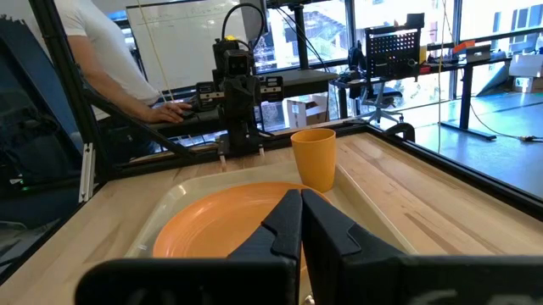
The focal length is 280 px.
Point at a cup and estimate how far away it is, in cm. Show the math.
Location: (314, 163)
Edges: (296, 160), (335, 160)
Size in the image = 335 − 296 = 39 px
Actual size ≈ 6.9 cm
Distance from the camera = focal length × actual size / size in the image = 280 × 6.9 / 39 = 49.5 cm
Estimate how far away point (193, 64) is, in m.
3.106
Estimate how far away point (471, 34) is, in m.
3.964
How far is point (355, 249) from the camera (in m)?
0.061
